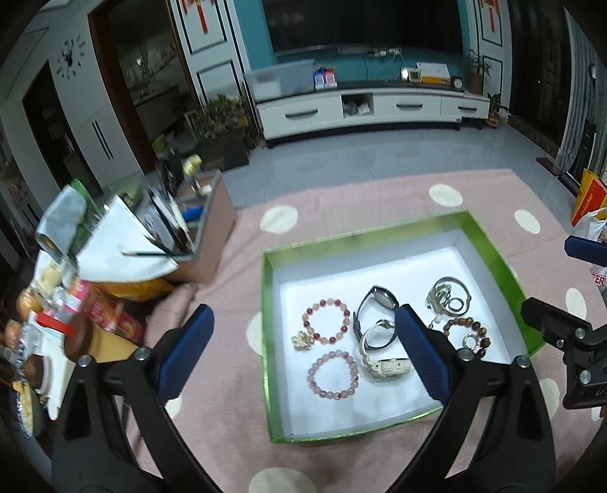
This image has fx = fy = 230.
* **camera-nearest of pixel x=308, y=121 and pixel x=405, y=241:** pixel x=405, y=241
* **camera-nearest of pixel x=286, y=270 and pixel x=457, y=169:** pixel x=286, y=270
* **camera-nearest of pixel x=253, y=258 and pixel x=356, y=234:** pixel x=356, y=234
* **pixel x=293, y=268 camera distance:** 11.5 inches
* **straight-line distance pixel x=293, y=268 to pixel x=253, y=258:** 3.8 inches
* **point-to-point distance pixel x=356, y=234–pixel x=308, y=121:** 60.2 inches
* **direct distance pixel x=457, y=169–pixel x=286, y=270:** 55.8 inches
